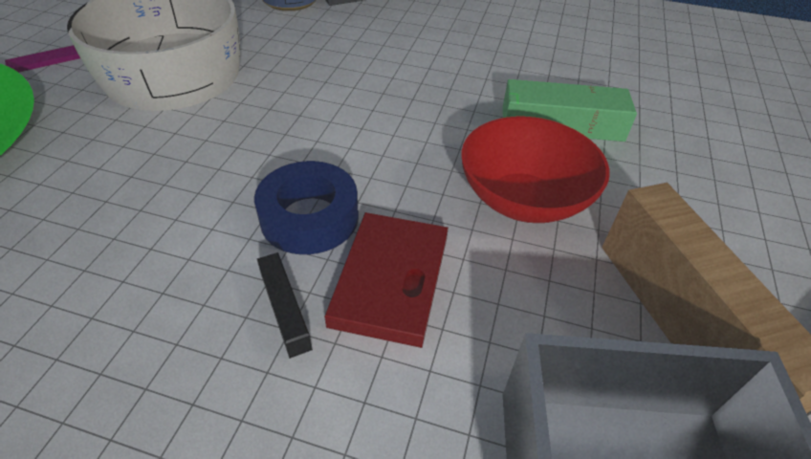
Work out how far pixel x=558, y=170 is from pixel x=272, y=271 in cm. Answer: 18
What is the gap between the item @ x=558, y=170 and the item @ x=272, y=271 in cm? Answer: 11
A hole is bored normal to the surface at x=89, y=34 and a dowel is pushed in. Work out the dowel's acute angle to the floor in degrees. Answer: 5
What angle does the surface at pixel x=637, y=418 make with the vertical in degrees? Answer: 90
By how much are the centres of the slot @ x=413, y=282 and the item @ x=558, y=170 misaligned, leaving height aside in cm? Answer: 10
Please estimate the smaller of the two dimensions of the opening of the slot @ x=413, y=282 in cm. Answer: 1
